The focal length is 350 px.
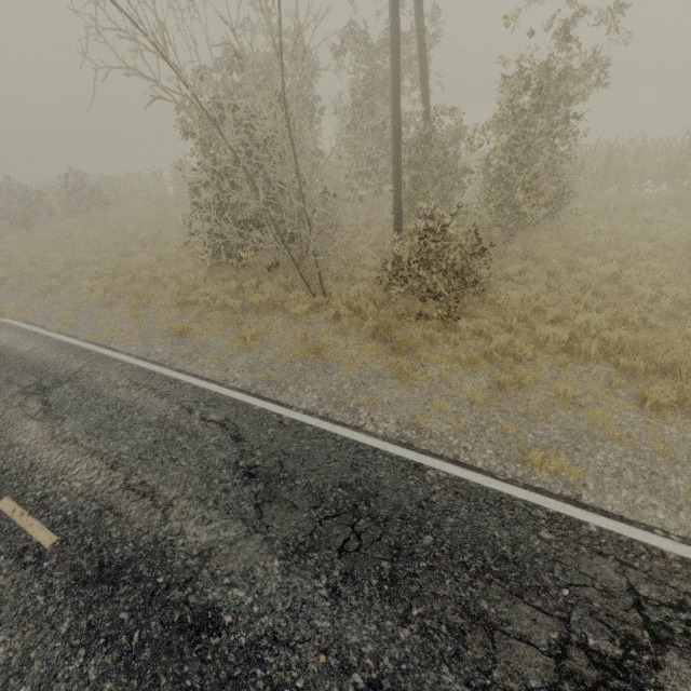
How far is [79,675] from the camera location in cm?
412

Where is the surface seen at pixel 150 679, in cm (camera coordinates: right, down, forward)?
(-225, 386, 399)

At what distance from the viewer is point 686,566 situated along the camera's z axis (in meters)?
4.19

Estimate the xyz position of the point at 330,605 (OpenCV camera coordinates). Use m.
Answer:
(-0.18, 3.24, 4.31)

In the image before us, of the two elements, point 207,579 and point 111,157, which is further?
point 111,157

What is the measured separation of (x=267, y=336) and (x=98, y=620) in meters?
6.23

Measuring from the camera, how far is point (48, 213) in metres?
22.6

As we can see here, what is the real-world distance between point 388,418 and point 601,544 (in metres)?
3.56

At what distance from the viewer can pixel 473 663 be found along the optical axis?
12.2 feet

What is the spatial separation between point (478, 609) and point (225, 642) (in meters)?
3.06

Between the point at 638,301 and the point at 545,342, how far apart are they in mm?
2839

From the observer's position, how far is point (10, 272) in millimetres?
15406

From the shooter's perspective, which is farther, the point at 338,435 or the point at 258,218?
the point at 258,218

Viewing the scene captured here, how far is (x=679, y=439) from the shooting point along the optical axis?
5.59 meters

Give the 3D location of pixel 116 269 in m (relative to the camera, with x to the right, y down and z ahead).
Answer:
(-9.60, -3.18, 14.45)

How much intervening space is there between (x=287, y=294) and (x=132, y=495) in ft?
21.2

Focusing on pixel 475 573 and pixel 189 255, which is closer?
pixel 475 573

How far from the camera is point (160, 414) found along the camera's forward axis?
7.39 m

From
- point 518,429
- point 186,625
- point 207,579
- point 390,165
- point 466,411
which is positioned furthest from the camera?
point 390,165

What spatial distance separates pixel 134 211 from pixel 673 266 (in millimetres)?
24904

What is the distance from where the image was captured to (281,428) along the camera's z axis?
6.69 meters

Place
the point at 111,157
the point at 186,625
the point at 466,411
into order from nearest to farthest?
the point at 186,625, the point at 466,411, the point at 111,157

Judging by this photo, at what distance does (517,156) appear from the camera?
30.6 ft
